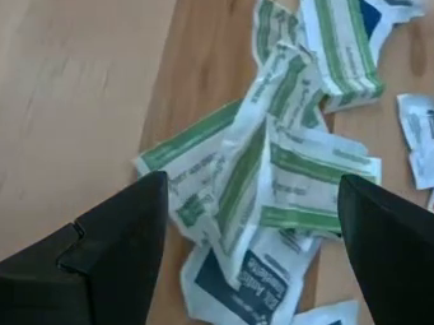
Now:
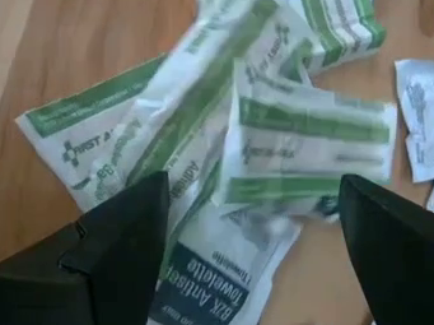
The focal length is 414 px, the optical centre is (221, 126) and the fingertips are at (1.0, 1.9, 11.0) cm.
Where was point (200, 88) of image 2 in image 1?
[263, 128]
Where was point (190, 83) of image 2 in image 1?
[255, 126]
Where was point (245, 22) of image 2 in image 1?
[285, 77]
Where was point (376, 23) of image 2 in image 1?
[377, 77]
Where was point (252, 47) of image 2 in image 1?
[290, 96]
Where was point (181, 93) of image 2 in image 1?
[250, 134]
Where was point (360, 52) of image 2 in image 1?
[366, 99]
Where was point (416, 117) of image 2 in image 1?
[415, 139]
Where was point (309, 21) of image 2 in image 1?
[330, 72]
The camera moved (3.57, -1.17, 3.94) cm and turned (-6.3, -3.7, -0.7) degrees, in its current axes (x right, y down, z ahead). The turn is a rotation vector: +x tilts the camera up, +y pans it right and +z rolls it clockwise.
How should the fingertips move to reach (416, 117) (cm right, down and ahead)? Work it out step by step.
Same point in image 1: (415, 139)
Lens distortion: small
Corrected for the turn = (415, 139) rotated by (6.3, 3.7, 0.7) degrees = (449, 96)
Parallax in x = 449 - 416 = 33 px
Pixels from centre = 449 - 221 = 228 px
Depth = (focal length × move right - pixels from centre × move ahead) / parallax = (414 × 3.57 - 228 × 3.94) / 33 = (1477.98 - 898.32) / 33 = 579.66 / 33 = 17.6 cm
Right of the camera = (x - centre x) × depth / focal length = (416 - 221) × 17.6 / 414 = 8.3 cm
Down from the camera = (y - centre y) × depth / focal length = (117 - 126) × 17.6 / 414 = -0.4 cm
From the fingertips = (right, down, depth) - fingertips = (8.3, -0.4, 17.6) - (1.0, 1.9, 11.0) = (7.3, -2.3, 6.6) cm
Between the fingers? no
